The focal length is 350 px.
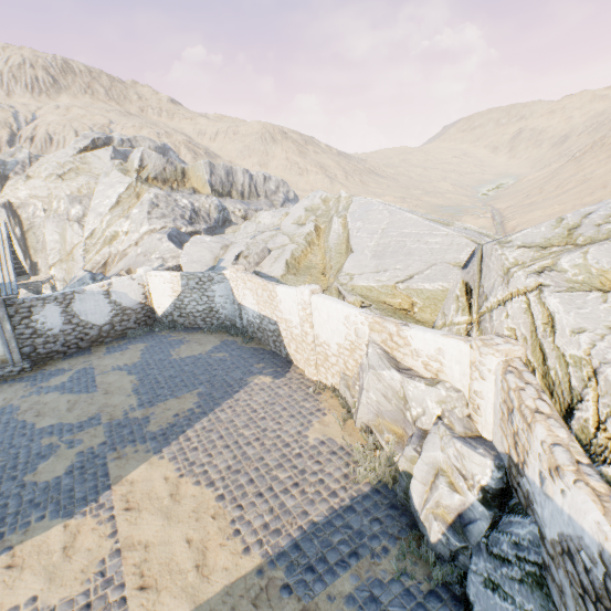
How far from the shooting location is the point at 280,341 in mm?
14376

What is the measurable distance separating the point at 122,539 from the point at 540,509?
7.36 metres

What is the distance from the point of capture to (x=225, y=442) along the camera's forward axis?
9678 mm

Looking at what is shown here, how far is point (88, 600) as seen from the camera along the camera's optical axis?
6174mm

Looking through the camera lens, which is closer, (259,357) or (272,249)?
(259,357)

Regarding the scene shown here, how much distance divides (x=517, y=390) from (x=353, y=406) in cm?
524

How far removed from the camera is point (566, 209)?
1868 inches

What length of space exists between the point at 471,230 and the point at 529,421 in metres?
14.1

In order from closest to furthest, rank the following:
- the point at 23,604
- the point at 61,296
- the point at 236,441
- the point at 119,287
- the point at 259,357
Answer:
the point at 23,604
the point at 236,441
the point at 259,357
the point at 61,296
the point at 119,287

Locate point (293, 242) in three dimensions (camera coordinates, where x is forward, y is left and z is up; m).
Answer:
(20.70, 0.70, 3.75)

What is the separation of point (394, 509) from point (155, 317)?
1658cm

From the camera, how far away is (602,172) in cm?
5248

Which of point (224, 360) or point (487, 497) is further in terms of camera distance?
point (224, 360)

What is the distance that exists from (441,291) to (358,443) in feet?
17.6

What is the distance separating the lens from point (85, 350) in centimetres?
1734

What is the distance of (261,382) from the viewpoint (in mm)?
12572

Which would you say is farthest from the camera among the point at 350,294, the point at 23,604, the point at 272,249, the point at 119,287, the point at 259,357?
the point at 272,249

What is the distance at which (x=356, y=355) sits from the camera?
10.1 meters

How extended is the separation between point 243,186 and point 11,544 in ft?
124

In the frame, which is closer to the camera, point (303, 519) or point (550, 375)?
point (550, 375)

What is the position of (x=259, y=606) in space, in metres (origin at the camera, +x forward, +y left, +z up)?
(5.78, 0.72, -4.71)

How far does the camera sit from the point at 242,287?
16497 millimetres

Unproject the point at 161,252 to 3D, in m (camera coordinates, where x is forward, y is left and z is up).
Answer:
(23.99, 9.70, 3.64)
